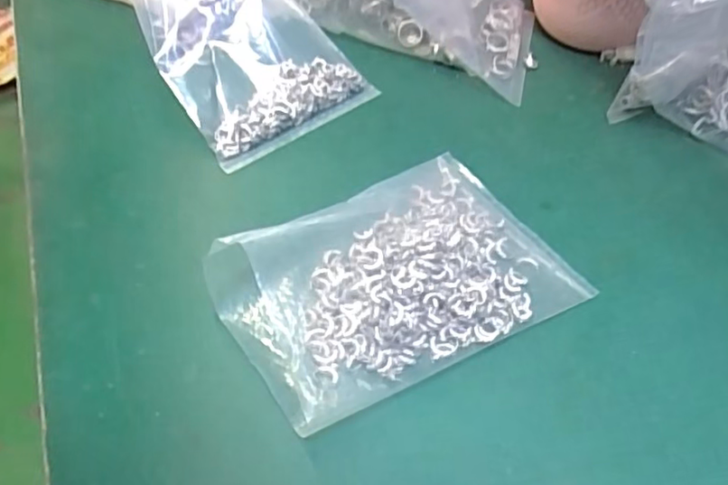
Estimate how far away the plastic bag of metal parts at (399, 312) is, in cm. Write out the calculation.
Edges: (246, 358), (522, 222)
Real span ~ 18.2 cm
Span in the image = sqrt((522 - 246)**2 + (358 - 222)**2) = 308 px
Focal length ~ 600 px
Depth = focal length * real span / span in the image = 600 * 18.2 / 308 = 35.5 cm
